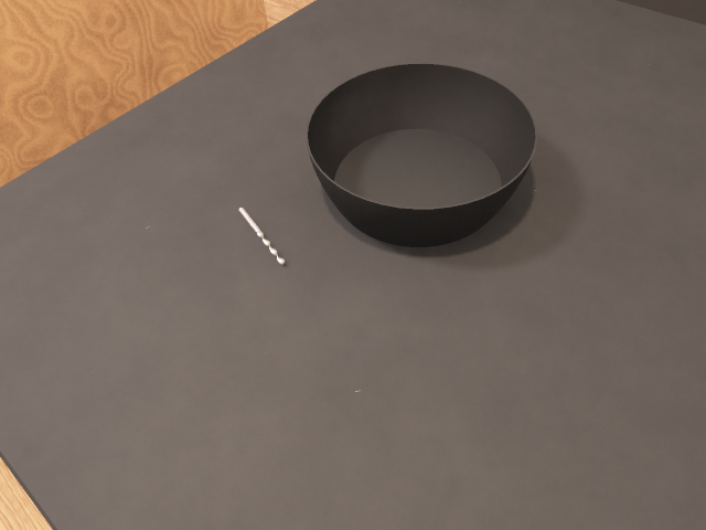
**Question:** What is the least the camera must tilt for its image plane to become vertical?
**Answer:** About 52 deg.

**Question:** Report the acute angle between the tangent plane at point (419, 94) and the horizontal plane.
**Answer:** About 75 deg.

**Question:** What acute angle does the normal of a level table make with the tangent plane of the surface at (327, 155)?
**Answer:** About 19 deg.

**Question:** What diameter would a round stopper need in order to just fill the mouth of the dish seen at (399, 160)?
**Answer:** About 14.4 centimetres.

